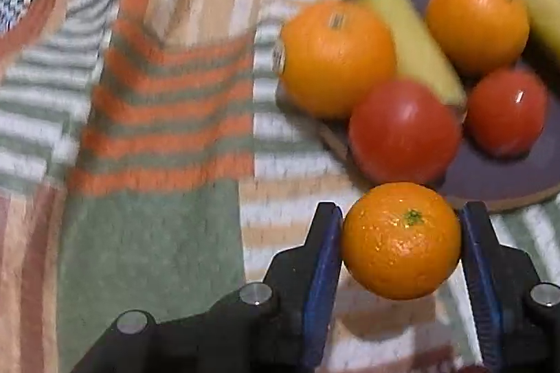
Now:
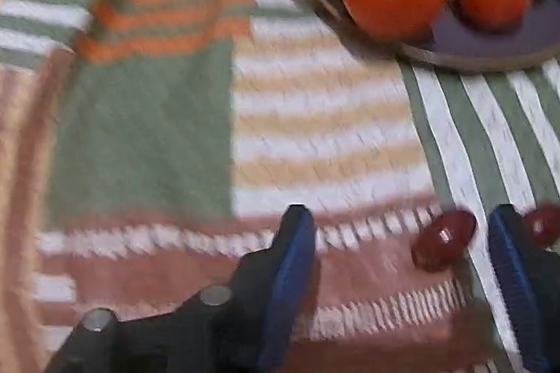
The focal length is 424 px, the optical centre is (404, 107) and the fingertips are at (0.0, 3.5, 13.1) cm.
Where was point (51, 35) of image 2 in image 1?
[39, 155]
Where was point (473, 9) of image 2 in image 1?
[485, 140]
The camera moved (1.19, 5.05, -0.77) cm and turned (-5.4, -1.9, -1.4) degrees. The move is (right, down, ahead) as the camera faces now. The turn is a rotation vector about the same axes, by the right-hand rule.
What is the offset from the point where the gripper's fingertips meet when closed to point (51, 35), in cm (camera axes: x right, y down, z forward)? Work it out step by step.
In image 1: (39, 155)
Lens distortion: too large to triangulate
Depth ≈ 18.8 cm
Right of the camera ≈ -21.5 cm
Down from the camera ≈ -4.4 cm
From the fingertips = (right, down, depth) - fingertips = (-21.5, -4.4, 18.8) - (0.0, 3.5, 13.1) = (-21.5, -7.9, 5.7) cm
Between the fingers? no
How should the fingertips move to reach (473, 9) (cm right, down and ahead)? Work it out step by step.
In image 1: (485, 140)
Lens distortion: small
Corrected for the turn = (485, 140) rotated by (5.4, 1.9, 1.4) degrees = (499, 102)
Parallax in y = 102 - 9 = 93 px
Pixels from centre = 102 - 107 = -5 px
Depth = (focal length × move down - pixels from centre × move ahead) / parallax = (424 × 5.05 - (-5) × (-0.77)) / 93 = (2141.2 - 3.85) / 93 = 2137.35 / 93 = 23.0 cm
Right of the camera = (x - centre x) × depth / focal length = (473 - 404) × 23.0 / 424 = 3.7 cm
Down from the camera = (y - centre y) × depth / focal length = (9 - 107) × 23.0 / 424 = -5.3 cm
From the fingertips = (right, down, depth) - fingertips = (3.7, -5.3, 23.0) - (0.0, 3.5, 13.1) = (3.7, -8.8, 9.9) cm
Between the fingers? no
